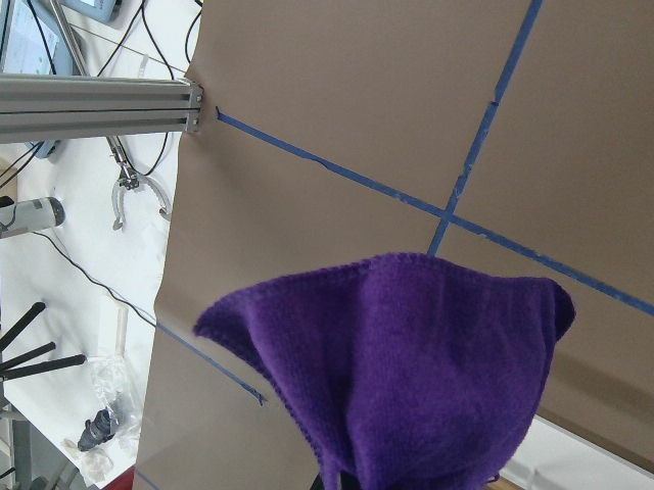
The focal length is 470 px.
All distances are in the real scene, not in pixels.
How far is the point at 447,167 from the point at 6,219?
0.950 m

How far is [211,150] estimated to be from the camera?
2.216ft

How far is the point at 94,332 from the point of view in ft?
3.741

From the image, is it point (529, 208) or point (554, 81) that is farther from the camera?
point (529, 208)

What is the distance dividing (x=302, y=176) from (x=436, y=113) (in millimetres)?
189

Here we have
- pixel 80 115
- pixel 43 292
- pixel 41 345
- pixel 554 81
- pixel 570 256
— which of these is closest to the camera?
pixel 554 81

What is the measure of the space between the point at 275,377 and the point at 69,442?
149.8 cm

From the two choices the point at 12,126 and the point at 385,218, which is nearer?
the point at 12,126

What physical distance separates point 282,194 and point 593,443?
46.6 cm

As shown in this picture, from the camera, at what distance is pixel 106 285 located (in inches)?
41.87

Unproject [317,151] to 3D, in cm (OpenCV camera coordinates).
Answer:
(-1.4, -11.5, 59.1)

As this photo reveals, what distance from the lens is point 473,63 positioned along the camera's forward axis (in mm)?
475

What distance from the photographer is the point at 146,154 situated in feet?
2.907

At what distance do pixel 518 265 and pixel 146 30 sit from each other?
0.720m

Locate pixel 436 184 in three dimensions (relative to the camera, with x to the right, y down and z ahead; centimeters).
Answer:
(12.1, -6.6, 52.6)

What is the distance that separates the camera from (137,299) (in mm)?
1019

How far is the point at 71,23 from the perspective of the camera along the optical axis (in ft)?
2.969

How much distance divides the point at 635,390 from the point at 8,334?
137.0 cm

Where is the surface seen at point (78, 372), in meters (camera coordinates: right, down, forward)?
(-0.650, 0.335, 1.226)

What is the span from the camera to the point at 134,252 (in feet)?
3.224

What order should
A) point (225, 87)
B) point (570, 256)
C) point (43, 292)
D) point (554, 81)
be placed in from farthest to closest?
point (43, 292)
point (225, 87)
point (570, 256)
point (554, 81)

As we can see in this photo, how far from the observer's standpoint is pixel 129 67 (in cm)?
85.9

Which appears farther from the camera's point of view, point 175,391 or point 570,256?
point 175,391
